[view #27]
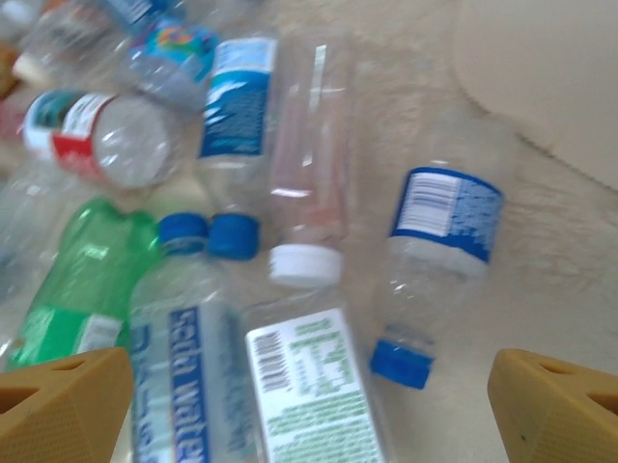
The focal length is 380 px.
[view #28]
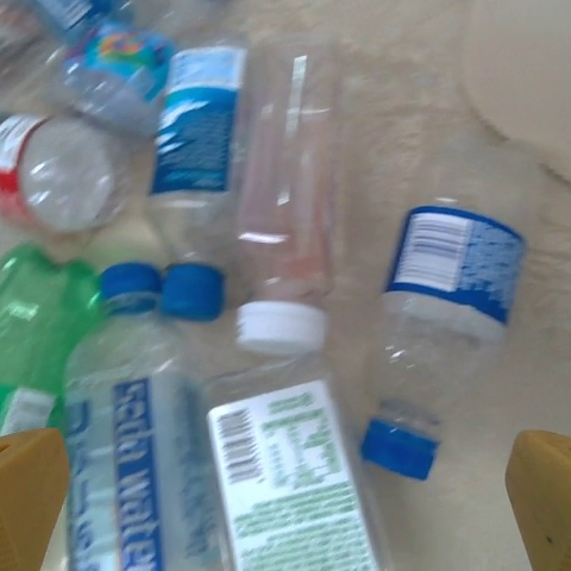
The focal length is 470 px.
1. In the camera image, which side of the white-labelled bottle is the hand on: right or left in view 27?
Left.
